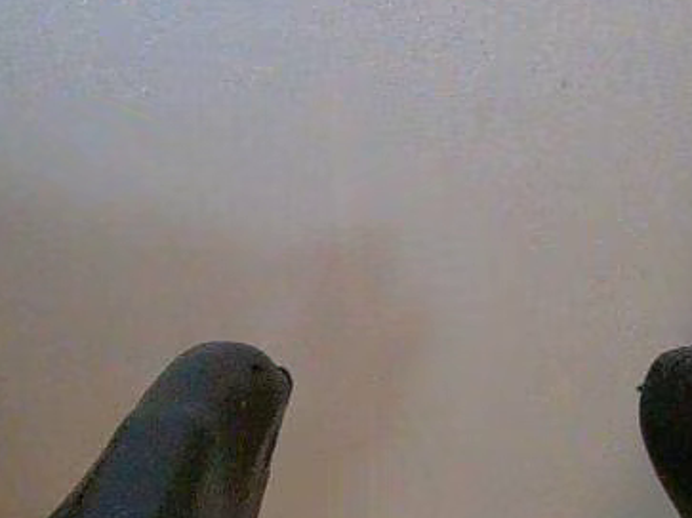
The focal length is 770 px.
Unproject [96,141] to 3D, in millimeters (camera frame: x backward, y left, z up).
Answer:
(-490, 152, 70)

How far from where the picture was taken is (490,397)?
0.568m

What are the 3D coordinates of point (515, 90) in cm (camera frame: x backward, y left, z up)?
(-42.2, -9.2, 9.1)

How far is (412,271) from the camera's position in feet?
1.668

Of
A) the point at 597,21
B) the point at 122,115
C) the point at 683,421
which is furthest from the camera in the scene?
the point at 122,115

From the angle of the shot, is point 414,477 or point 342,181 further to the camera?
point 414,477

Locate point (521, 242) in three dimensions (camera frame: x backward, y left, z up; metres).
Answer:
(-0.482, -0.110, 0.009)

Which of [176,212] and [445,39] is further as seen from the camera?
[176,212]

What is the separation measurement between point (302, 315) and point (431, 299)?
0.307 ft

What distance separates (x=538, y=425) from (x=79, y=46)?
0.405 metres

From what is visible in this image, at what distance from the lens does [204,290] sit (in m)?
0.550

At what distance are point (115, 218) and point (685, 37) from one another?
0.362 metres

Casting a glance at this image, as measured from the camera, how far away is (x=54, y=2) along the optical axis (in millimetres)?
437

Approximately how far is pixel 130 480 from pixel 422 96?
386 mm

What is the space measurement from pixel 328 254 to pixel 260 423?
16.47 inches

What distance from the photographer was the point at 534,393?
558 mm

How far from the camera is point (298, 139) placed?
0.464 metres

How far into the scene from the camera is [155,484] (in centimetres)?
6.7

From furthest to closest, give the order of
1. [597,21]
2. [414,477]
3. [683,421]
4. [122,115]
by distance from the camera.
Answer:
[414,477], [122,115], [597,21], [683,421]

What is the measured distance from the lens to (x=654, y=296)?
48.9 centimetres

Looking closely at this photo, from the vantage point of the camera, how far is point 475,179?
0.461m

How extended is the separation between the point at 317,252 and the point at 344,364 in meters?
0.103

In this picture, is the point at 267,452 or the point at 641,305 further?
the point at 641,305
